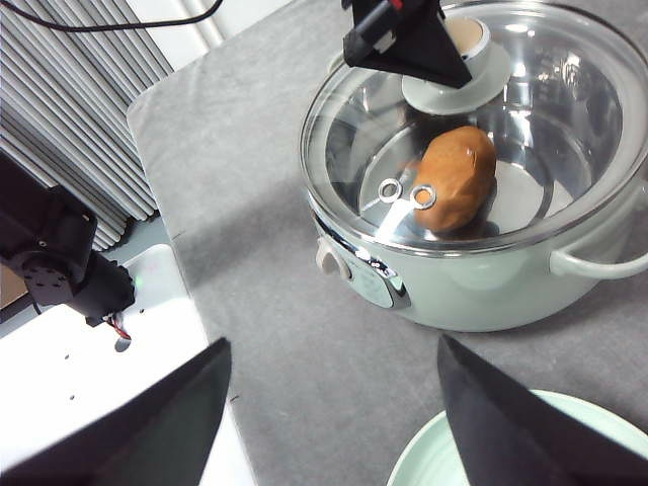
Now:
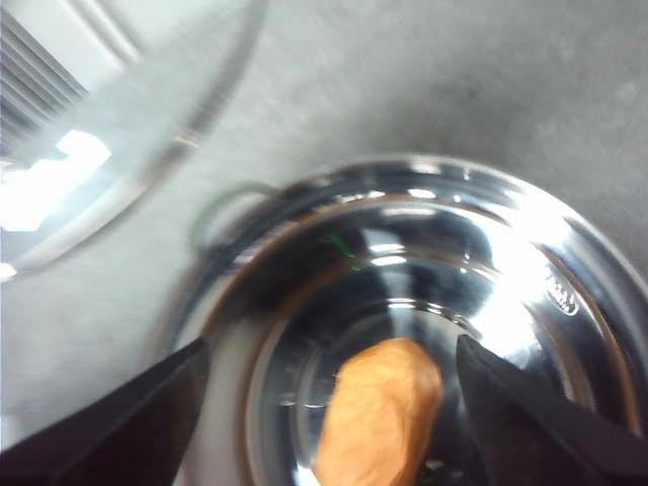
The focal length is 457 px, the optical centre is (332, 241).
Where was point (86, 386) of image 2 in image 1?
[226, 219]
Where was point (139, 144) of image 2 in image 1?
[264, 74]
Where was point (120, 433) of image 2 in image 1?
on the gripper
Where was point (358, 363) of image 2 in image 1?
[442, 136]
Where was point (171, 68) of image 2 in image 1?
[289, 27]
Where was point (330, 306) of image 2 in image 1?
[416, 138]
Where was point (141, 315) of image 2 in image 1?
[266, 176]
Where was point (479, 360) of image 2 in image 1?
on the gripper
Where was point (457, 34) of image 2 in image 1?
out of view
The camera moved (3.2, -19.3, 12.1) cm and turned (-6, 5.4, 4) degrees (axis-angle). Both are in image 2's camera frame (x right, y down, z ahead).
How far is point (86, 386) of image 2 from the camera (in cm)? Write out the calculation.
In image 1: (226, 219)
Lens distortion: small
With the camera's turn undone = (226, 219) rotated by (6, -5.4, -4) degrees = (175, 179)
Parallax in y = 179 - 386 = -207 px
Pixels from centre = 179 - 241 = -62 px
Depth = (focal length * move down - pixels from centre * move ahead) / parallax = (457 * (-19.3) - (-62) * 12.1) / (-207) = (-8820.1 - (-750.2)) / (-207) = -8069.9 / (-207) = 39.0 cm
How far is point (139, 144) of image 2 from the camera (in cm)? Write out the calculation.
In image 1: (264, 74)
Lens distortion: small
With the camera's turn undone = (264, 74) rotated by (6, -5.4, -4) degrees = (201, 20)
Parallax in y = 20 - 144 = -124 px
Pixels from centre = 20 - 241 = -221 px
Depth = (focal length * move down - pixels from centre * move ahead) / parallax = (457 * (-19.3) - (-221) * 12.1) / (-124) = (-8820.1 - (-2674.1)) / (-124) = -6146 / (-124) = 49.6 cm
